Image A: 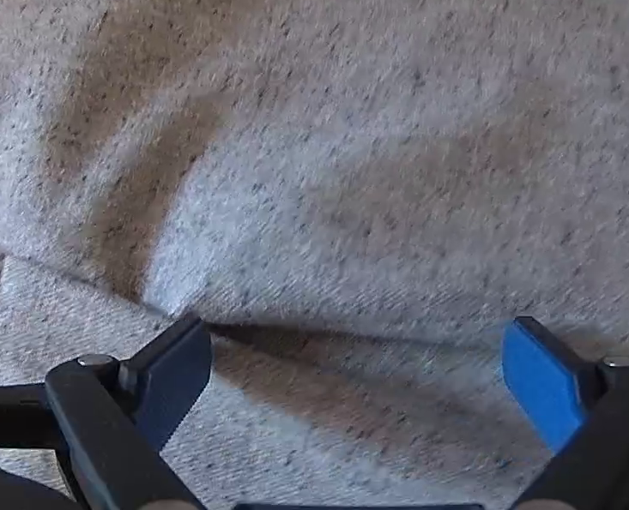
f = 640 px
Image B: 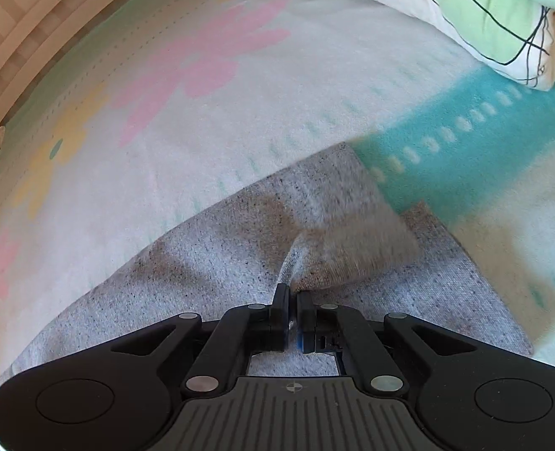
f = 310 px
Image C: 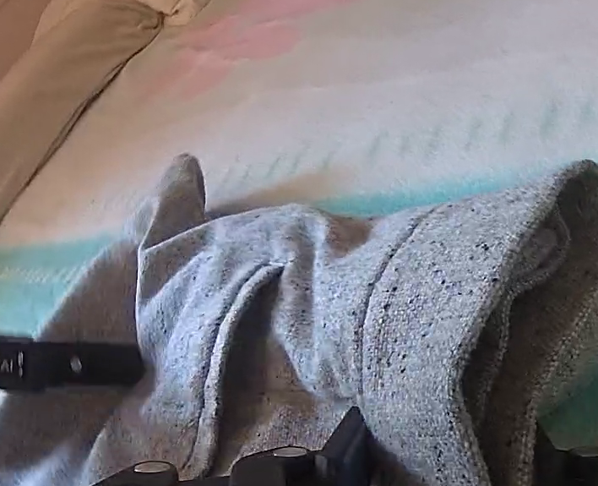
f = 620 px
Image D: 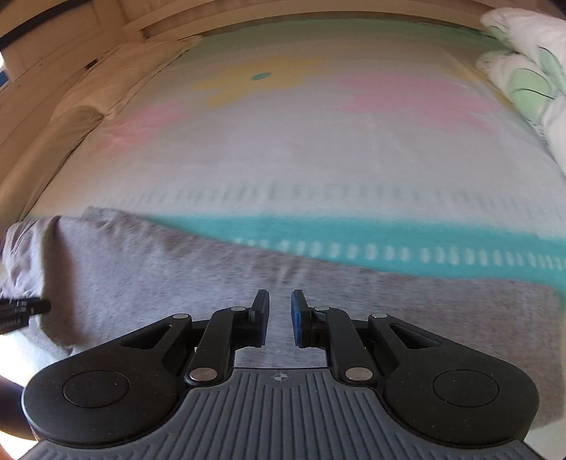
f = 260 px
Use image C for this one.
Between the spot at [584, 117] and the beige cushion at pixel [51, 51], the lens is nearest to the spot at [584, 117].
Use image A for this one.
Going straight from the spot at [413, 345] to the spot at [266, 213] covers 4.8 centimeters.
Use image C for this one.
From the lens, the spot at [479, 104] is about 31.4 centimeters away.
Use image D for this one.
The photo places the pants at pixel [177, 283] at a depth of 24.3 centimeters.
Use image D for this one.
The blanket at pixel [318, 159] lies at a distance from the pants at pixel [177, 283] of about 22.0 centimeters.
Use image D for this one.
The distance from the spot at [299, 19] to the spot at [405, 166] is 102.5 centimeters.
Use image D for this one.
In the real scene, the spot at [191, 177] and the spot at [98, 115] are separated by 65.2 centimeters, point to point.
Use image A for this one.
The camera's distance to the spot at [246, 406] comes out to 14.9 centimeters.
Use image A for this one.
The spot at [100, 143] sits 17.1 centimeters from the camera.
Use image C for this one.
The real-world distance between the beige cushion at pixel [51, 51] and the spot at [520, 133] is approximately 70.4 centimeters.
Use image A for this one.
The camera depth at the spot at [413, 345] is 15.1 centimeters.
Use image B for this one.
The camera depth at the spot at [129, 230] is 27.3 centimeters.
